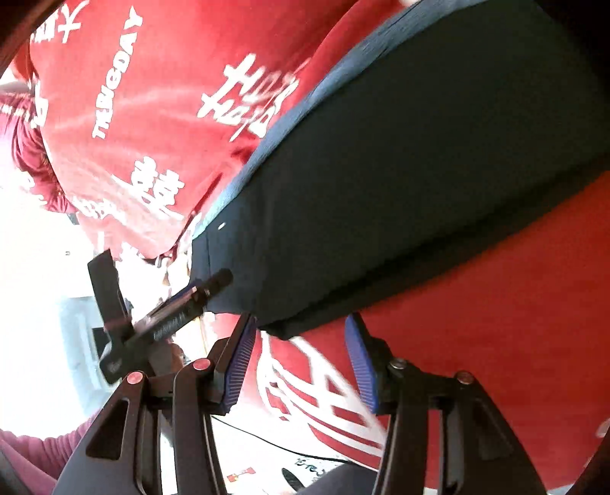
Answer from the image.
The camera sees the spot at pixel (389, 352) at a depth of 8.7 cm.
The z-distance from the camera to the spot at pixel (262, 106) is 30.4 cm.
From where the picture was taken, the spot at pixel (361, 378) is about 8.5 cm away.
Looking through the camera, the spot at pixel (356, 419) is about 16.1 cm away.
